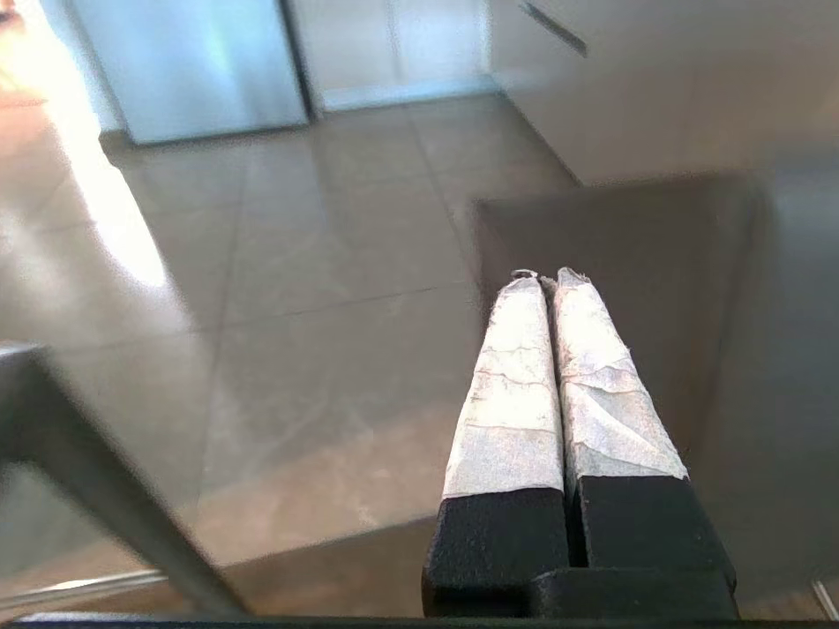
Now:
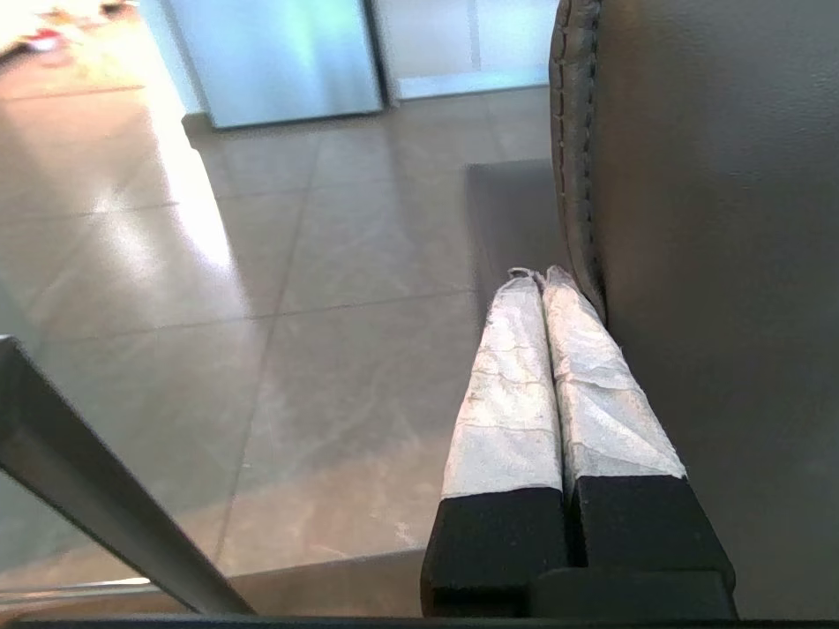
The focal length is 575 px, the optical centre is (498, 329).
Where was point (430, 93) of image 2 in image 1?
[354, 105]
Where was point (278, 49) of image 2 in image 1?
[197, 64]
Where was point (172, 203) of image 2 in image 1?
[92, 222]
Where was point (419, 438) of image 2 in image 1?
[373, 430]
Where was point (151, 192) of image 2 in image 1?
[69, 212]
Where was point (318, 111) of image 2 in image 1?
[241, 125]
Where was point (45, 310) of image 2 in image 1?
out of view
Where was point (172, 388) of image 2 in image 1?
[122, 403]
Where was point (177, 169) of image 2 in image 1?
[94, 188]
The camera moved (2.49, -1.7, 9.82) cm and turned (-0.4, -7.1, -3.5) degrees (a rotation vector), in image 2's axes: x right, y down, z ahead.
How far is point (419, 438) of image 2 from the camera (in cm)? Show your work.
Same point in image 1: (373, 430)
Lens distortion: small
With the camera's turn undone = (373, 430) rotated by (0.4, 7.1, 3.5) degrees = (440, 418)
Shift in x = 440 - 419 = 21 px
Pixels from centre = 440 - 498 = -58 px
Depth = (focal length · move right - pixels from centre · move ahead) / shift = (575 · 2.49 - (-58) · 9.82) / 21 = (1431.75 - (-569.56)) / 21 = 2001.31 / 21 = 95.3 cm
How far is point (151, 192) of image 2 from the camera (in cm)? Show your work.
Same point in image 1: (69, 212)
Lens distortion: too large to triangulate
Estimated depth ≈ 160.4 cm
